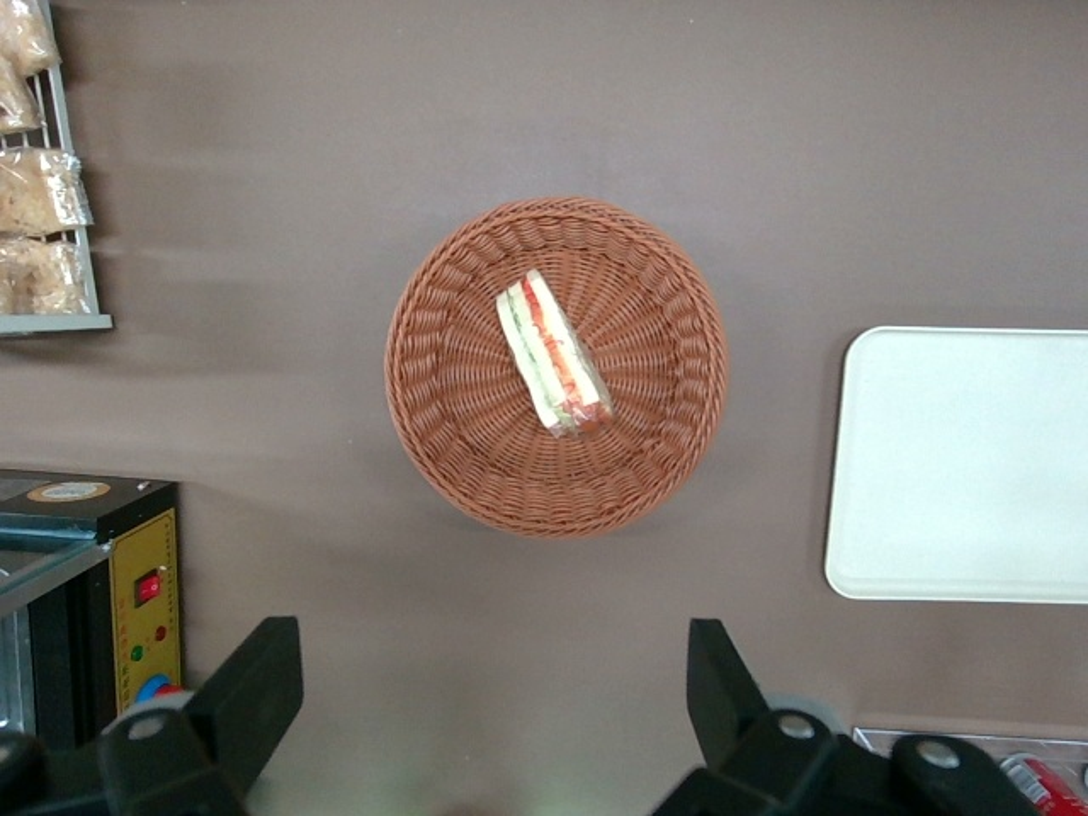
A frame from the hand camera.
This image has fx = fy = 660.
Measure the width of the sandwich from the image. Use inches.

2.1in

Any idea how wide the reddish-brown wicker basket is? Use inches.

11.5in

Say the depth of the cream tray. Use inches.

24.7in

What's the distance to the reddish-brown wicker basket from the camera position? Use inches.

24.1in

